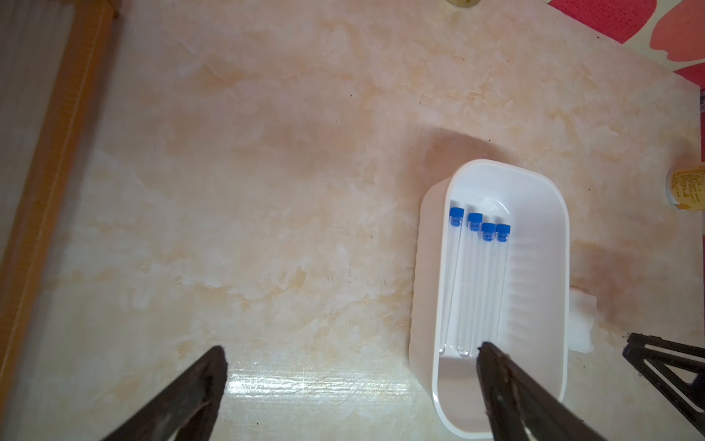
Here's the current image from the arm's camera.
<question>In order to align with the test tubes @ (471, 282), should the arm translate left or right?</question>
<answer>right</answer>
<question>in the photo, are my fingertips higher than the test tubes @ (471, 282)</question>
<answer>no</answer>
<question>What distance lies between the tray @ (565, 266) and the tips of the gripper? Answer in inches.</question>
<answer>11.6</answer>
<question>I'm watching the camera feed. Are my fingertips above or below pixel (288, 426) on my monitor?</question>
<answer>above</answer>
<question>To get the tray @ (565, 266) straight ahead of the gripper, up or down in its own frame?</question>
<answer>down</answer>
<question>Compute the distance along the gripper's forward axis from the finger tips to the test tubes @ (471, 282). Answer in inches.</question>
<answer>7.0</answer>
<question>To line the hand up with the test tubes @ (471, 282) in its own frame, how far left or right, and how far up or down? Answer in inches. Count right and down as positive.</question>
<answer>(6.1, 4.8)</answer>
